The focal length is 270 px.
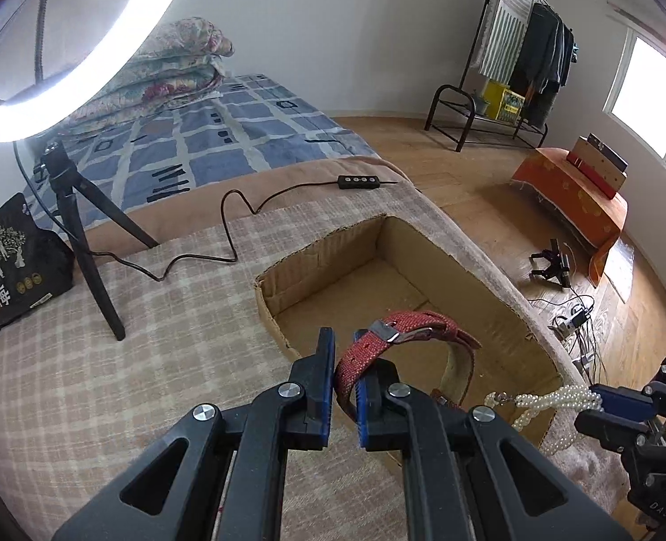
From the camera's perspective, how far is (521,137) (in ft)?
7.19

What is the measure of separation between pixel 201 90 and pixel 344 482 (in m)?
1.04

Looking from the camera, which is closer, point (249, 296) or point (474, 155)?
point (249, 296)

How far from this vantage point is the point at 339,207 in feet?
1.24

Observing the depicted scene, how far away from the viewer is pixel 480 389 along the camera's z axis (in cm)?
22.2

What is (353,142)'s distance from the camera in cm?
57.6

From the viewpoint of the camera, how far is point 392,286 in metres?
0.29

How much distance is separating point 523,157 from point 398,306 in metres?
2.40

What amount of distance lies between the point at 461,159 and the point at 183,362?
164.1 cm

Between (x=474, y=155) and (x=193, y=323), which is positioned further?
(x=474, y=155)

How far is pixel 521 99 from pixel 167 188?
2.29 m

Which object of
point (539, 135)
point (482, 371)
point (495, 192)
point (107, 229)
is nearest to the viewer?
point (482, 371)

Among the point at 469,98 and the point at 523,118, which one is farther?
the point at 523,118

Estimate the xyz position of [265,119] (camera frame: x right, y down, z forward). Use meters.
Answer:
(-0.181, -0.399, 0.636)

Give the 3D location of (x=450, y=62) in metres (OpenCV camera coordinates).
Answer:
(0.848, -1.539, 1.449)

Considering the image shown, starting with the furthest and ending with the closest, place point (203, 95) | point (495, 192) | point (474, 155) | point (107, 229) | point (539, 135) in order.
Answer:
1. point (539, 135)
2. point (474, 155)
3. point (495, 192)
4. point (203, 95)
5. point (107, 229)

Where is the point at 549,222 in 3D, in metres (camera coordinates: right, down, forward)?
(1.179, -0.262, 1.140)

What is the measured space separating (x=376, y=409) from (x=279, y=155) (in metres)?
0.51

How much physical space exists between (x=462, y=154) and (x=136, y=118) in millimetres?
1694

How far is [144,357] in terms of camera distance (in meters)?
0.21

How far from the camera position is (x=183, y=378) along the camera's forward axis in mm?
206

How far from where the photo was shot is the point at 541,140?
1.92 metres

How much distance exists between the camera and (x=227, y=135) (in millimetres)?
554
